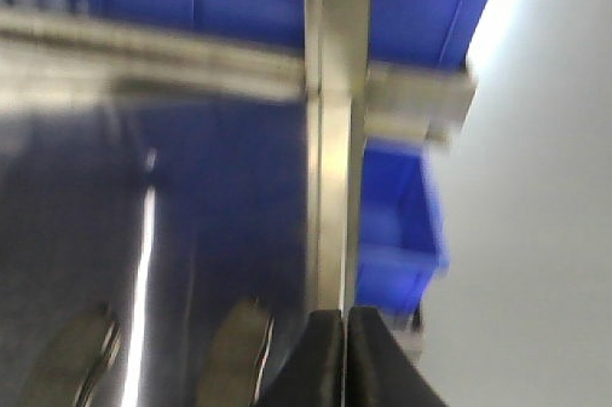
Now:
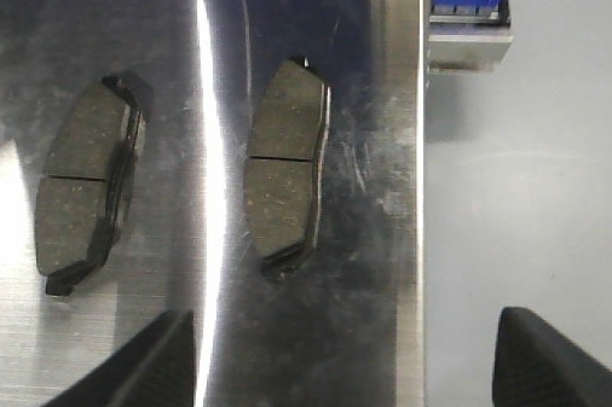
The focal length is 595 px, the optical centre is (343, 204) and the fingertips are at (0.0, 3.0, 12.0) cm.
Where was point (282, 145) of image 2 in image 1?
[232, 355]
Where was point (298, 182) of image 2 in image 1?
[241, 382]
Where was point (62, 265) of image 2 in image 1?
out of view
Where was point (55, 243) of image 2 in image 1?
out of view
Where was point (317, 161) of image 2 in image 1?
[258, 370]
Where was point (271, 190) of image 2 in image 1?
[220, 387]
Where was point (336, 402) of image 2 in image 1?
out of view
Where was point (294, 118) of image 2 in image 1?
[244, 338]
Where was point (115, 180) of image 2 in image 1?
[89, 381]
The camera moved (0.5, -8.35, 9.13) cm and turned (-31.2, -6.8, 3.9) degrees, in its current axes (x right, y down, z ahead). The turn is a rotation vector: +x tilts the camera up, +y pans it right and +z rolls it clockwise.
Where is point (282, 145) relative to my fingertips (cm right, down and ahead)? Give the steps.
In image 1: (232, 355)
Lens distortion: small
Corrected for the turn = (232, 355) rotated by (31.2, 6.8, -3.9) degrees = (304, 27)
Disparity in y = 27 - 145 = -118 px
Pixels from centre = 27 - 204 = -177 px
Depth = (focal length × move down - pixels from centre × move ahead) / disparity = (595 × (-8.35) - (-177) × 9.13) / (-118) = (-4968.25 - (-1616.01)) / (-118) = -3352.24 / (-118) = 28.4 cm
Right of the camera = (x - centre x) × depth / focal length = (282 - 343) × 28.4 / 595 = -2.9 cm
Down from the camera = (y - centre y) × depth / focal length = (145 - 204) × 28.4 / 595 = -2.8 cm
From the fingertips = (right, down, depth) - fingertips = (-2.9, -2.8, 28.4) - (0.0, 3.0, 12.0) = (-2.9, -5.8, 16.4) cm
Between the fingers? no
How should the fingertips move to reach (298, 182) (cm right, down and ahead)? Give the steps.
In image 1: (241, 382)
Lens distortion: small
Corrected for the turn = (241, 382) rotated by (31.2, 6.8, -3.9) degrees = (316, 53)
Disparity in y = 53 - 182 = -129 px
Pixels from centre = 53 - 204 = -151 px
Depth = (focal length × move down - pixels from centre × move ahead) / disparity = (595 × (-8.35) - (-151) × 9.13) / (-129) = (-4968.25 - (-1378.63)) / (-129) = -3589.62 / (-129) = 27.8 cm
Right of the camera = (x - centre x) × depth / focal length = (298 - 343) × 27.8 / 595 = -2.1 cm
Down from the camera = (y - centre y) × depth / focal length = (182 - 204) × 27.8 / 595 = -1.0 cm
From the fingertips = (right, down, depth) - fingertips = (-2.1, -1.0, 27.8) - (0.0, 3.0, 12.0) = (-2.1, -4.0, 15.8) cm
Between the fingers? no
